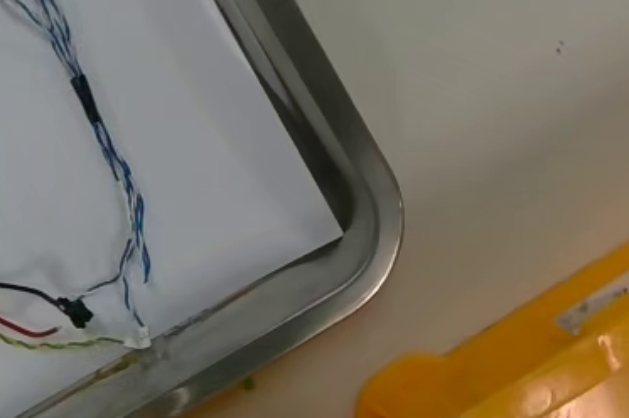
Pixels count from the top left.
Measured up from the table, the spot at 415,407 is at 2.2 cm.
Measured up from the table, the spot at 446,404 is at 3.2 cm.
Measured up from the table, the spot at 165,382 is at 2.6 cm.
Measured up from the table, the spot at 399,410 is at 1.7 cm.
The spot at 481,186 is 0.0 cm above the table.
